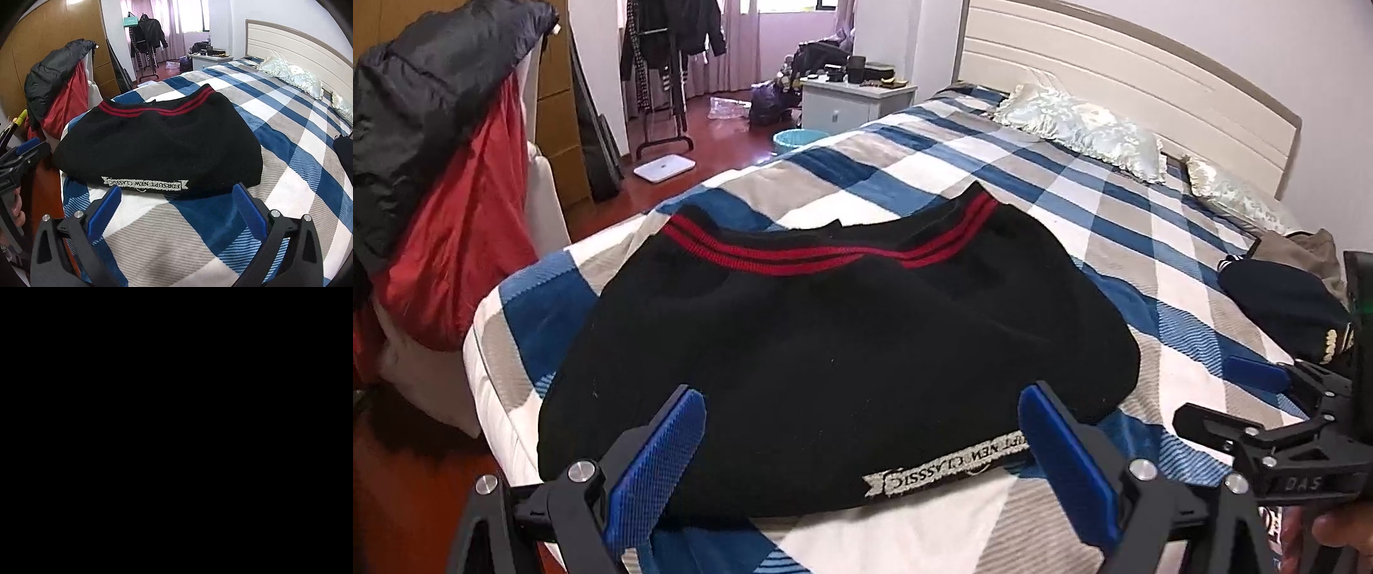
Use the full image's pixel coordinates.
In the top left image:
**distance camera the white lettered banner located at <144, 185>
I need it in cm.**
25.9 cm

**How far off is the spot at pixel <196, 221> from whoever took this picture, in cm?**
23.5 cm

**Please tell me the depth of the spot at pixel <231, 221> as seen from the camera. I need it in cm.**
22.7 cm

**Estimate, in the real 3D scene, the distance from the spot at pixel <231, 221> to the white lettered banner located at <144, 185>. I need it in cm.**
19.0 cm

